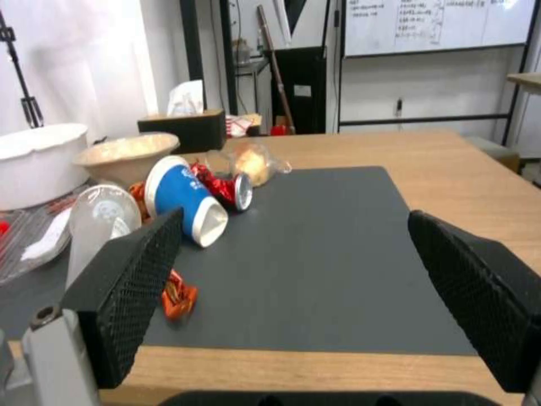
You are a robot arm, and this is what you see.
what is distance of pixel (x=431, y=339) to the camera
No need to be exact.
25 centimeters or so.
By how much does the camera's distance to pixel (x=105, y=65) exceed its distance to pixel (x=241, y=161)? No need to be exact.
Something like 23 centimeters.
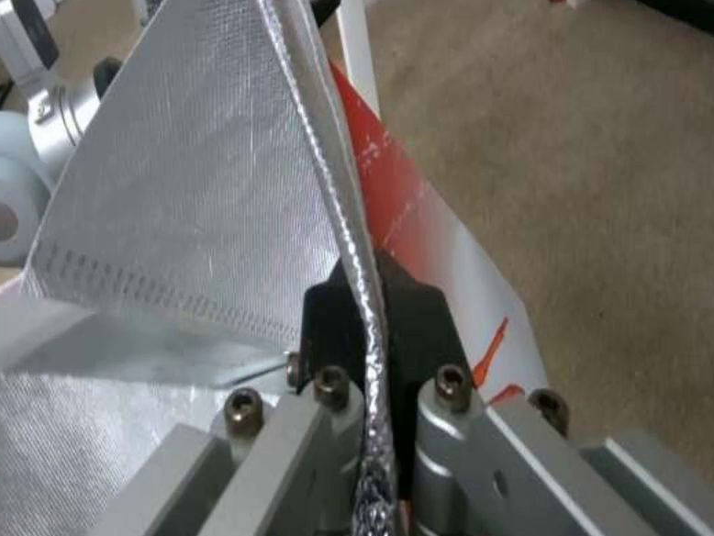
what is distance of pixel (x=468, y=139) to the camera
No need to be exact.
89 centimeters or so.
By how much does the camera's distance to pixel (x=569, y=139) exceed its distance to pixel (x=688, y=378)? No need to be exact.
Something like 25 centimeters.
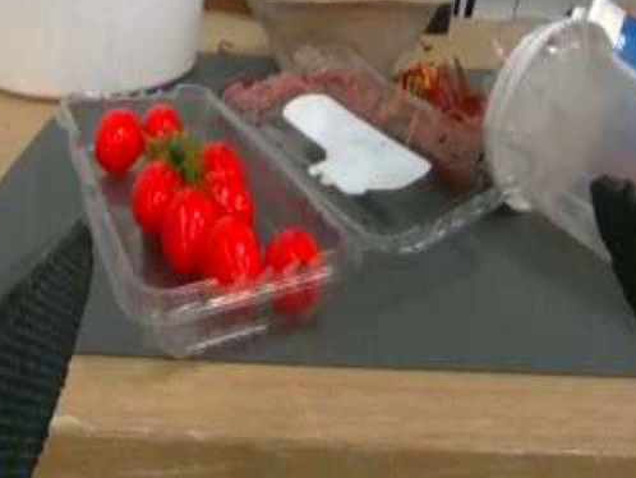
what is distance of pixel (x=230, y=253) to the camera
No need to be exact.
25 centimeters or so.
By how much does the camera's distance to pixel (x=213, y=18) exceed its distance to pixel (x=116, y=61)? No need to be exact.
Something like 26 centimeters.
